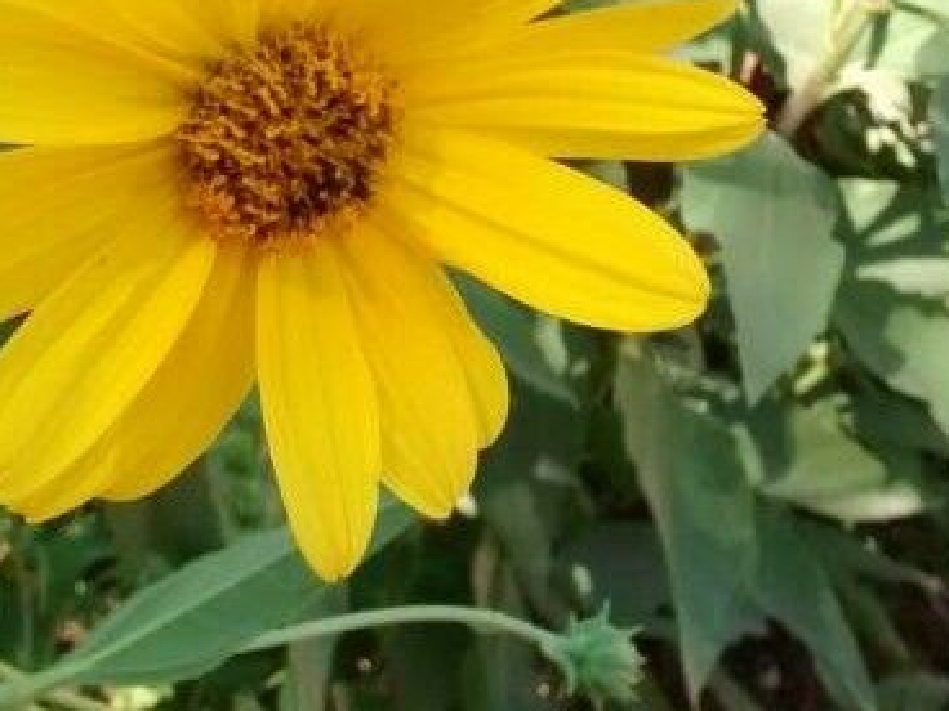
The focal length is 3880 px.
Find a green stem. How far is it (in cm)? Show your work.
Position in the image: (413, 616)
Opposite edges: (243, 647), (558, 635)
Span in pixels = sqrt((558 - 243)^2 + (647 - 635)^2) = 315 px
Real span: about 3.0 cm
Depth = focal length * real span / span in pixels = 3880 * 3.0 / 315 = 37.0 cm
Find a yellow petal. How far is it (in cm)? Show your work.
Position in the image: (594, 104)
Opposite edges: (408, 91), (762, 119)
Span in pixels = sqrt((762 - 408)^2 + (119 - 91)^2) = 355 px
Real span: about 3.1 cm
Depth = focal length * real span / span in pixels = 3880 * 3.1 / 355 = 33.9 cm
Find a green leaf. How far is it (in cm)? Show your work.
Position in the image: (205, 611)
Opposite edges: (32, 686), (408, 516)
Span in pixels = sqrt((408 - 32)^2 + (686 - 516)^2) = 413 px
Real span: about 3.9 cm
Depth = focal length * real span / span in pixels = 3880 * 3.9 / 413 = 36.6 cm
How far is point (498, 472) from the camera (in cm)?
48.4
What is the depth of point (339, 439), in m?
0.34
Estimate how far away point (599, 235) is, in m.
0.34
